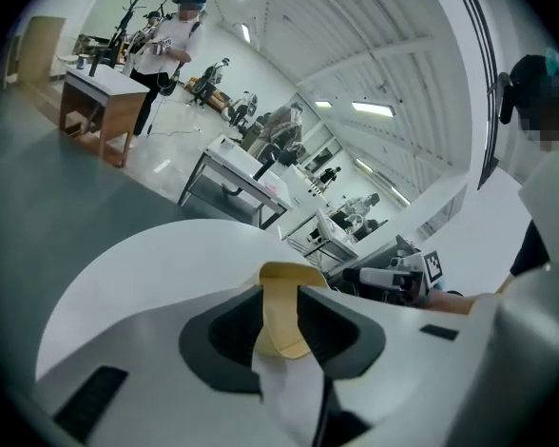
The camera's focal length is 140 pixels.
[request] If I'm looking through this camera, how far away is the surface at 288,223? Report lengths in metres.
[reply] 2.68
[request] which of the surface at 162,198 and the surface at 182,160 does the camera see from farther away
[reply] surface at 182,160
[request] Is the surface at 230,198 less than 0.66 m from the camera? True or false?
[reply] False.
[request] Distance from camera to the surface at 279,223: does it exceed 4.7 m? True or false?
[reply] False.
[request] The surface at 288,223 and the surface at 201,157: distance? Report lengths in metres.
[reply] 2.10
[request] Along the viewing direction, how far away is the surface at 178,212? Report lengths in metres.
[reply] 0.85
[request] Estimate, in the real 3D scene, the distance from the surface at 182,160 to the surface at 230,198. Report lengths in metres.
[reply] 1.12
